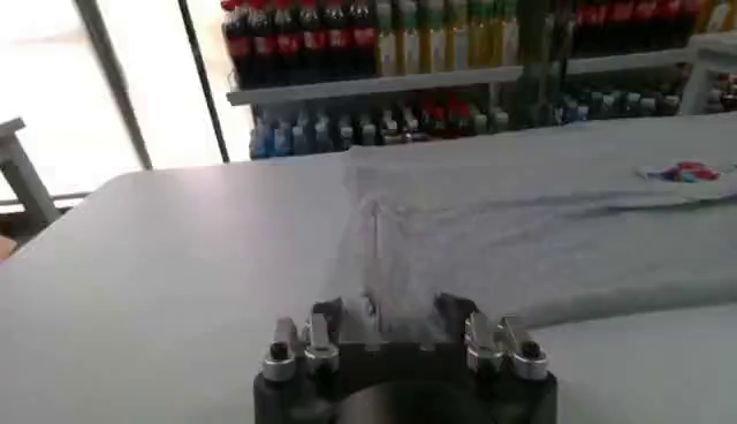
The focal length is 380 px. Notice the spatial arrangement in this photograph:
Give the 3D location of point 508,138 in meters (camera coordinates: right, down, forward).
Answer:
(0.166, -0.093, 0.454)

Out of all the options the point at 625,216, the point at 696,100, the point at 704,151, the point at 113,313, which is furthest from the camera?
the point at 696,100

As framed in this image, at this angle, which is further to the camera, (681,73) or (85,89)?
(85,89)

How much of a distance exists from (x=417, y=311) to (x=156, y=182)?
1.145 ft

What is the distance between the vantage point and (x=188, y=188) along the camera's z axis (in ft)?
1.321

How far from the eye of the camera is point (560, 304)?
226 millimetres

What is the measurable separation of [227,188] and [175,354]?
0.215 meters

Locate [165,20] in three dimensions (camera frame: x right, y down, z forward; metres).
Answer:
(-0.866, -0.832, 1.595)

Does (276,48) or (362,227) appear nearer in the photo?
(362,227)

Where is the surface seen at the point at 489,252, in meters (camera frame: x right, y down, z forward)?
(0.086, 0.026, 0.273)

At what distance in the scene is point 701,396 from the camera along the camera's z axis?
0.172 m

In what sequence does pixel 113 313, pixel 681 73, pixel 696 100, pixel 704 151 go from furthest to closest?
1. pixel 681 73
2. pixel 696 100
3. pixel 704 151
4. pixel 113 313

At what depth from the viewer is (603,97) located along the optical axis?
122.3cm

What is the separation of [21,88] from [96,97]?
32.3 cm

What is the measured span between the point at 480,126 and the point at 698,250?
3.346 ft

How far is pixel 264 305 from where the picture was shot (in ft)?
0.795

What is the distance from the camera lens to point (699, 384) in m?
0.177

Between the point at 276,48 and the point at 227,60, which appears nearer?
the point at 276,48

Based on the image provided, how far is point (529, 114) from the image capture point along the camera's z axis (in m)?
1.174

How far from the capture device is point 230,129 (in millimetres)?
1860

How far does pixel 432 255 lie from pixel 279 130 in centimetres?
108.9

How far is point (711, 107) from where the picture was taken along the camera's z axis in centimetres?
123.1

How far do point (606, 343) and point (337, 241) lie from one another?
0.186m
